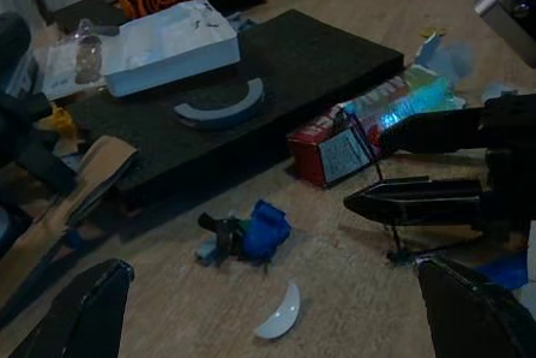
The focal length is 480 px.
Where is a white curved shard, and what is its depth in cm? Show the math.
Position in the image: (281, 320)
Opposite edges: (265, 339), (299, 292)
Apparent size = √((299 − 265)² + (339 − 292)²) = 58 px
Actual size ≈ 3.1 cm
Depth = focal length × actual size ÷ apparent size = 480 × 3.1 ÷ 58 = 25.7 cm
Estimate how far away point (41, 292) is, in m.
0.296
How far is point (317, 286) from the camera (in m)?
0.264
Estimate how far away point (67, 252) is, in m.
0.319
